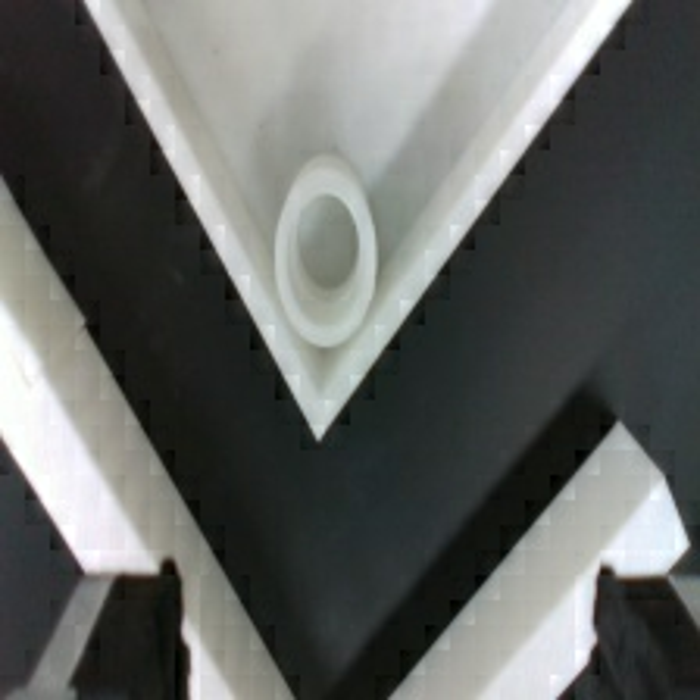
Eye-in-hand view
Along the camera's viewing axis, the surface at (623, 517) is 0.178 m out.
Along the camera's viewing axis, the surface at (173, 320) is 0.187 m out.
Along the camera's viewing axis, the surface at (670, 385) is 0.200 m out.
Along the camera's viewing axis, the surface at (248, 489) is 0.200 m out.
Along the camera's viewing axis, the surface at (70, 564) is 0.203 m out.
Along the camera's viewing axis, the surface at (614, 89) is 0.180 m out.
Relative to the camera, the surface at (104, 157) sits at a depth of 0.176 m.
The surface at (173, 320) and the surface at (623, 517) sit about 0.170 m from each other.
